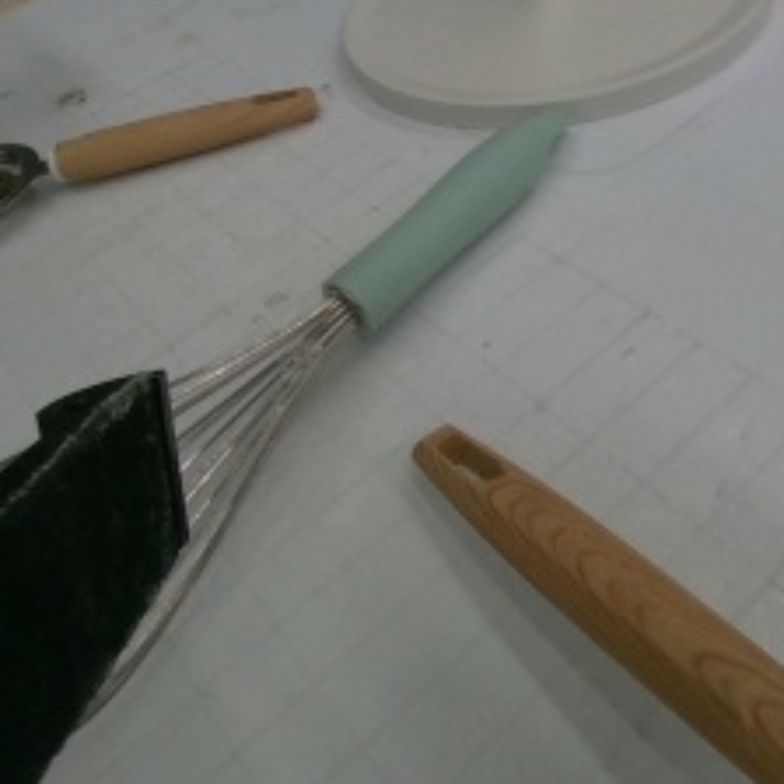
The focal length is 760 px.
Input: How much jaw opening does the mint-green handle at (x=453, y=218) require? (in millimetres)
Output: 24mm
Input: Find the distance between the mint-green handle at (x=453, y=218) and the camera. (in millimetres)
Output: 257mm
